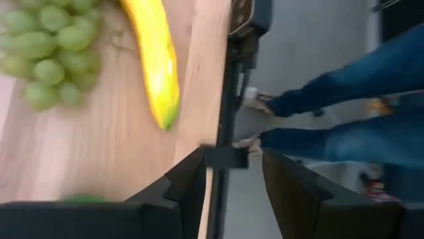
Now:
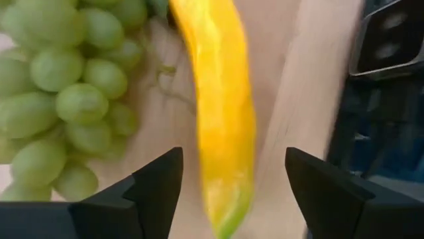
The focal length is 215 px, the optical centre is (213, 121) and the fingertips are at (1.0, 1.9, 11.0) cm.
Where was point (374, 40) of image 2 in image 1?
[236, 14]
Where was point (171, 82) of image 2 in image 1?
[121, 41]
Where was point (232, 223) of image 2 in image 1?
[170, 116]
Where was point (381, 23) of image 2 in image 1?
[238, 5]
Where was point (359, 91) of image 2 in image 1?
[235, 45]
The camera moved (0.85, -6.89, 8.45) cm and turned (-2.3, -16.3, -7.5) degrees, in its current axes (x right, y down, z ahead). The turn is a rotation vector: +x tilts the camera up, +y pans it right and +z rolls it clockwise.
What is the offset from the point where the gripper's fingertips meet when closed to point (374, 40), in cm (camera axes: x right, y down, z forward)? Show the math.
Match in image 1: (236, 14)
Lens distortion: small
Without the rotation = (236, 14) rotated by (2.3, 16.3, 7.5) degrees = (319, 2)
Shift in x = 319 - 374 = -55 px
Pixels from centre = 319 - 213 = 106 px
Depth = (focal length * move right - pixels from centre * move ahead) / shift = (215 * 0.85 - 106 * 8.45) / (-55) = (182.75 - 895.7) / (-55) = -712.95 / (-55) = 13.0 cm
Right of the camera ~ 9.9 cm
Down from the camera ~ -5.0 cm
Offset = (right, down, depth) - fingertips = (9.9, -5.0, 13.0) - (1.0, 1.9, 11.0) = (8.9, -6.9, 2.0) cm
Would closing now pinch that exact spot? no
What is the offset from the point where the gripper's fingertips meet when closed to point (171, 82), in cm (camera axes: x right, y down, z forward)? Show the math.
Match in image 1: (121, 41)
Lens distortion: small
Without the rotation = (121, 41) rotated by (2.3, 16.3, 7.5) degrees = (197, 30)
Shift in y = 30 - 82 = -52 px
Pixels from centre = 30 - 121 = -91 px
Depth = (focal length * move down - pixels from centre * move ahead) / shift = (215 * (-6.89) - (-91) * 8.45) / (-52) = (-1481.35 - (-768.95)) / (-52) = -712.4 / (-52) = 13.7 cm
Right of the camera = (x - centre x) * depth / focal length = (171 - 213) * 13.7 / 215 = -2.7 cm
Down from the camera = (y - centre y) * depth / focal length = (82 - 121) * 13.7 / 215 = -2.5 cm
Offset = (right, down, depth) - fingertips = (-2.7, -2.5, 13.7) - (1.0, 1.9, 11.0) = (-3.7, -4.4, 2.7) cm
Would closing now pinch that exact spot? no
